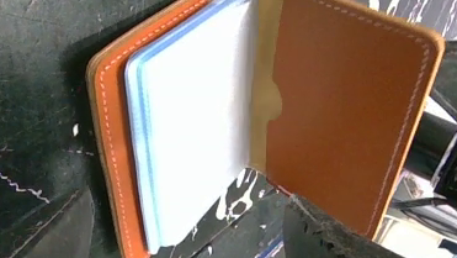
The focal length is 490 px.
How deep is the card holder at column 343, row 74 relative to the fingertips, in the gripper's pointing direction?
A) 4.7 cm
B) 9.3 cm
A
left or right to line up w/ the card holder at column 343, row 74?
A) left
B) right
B
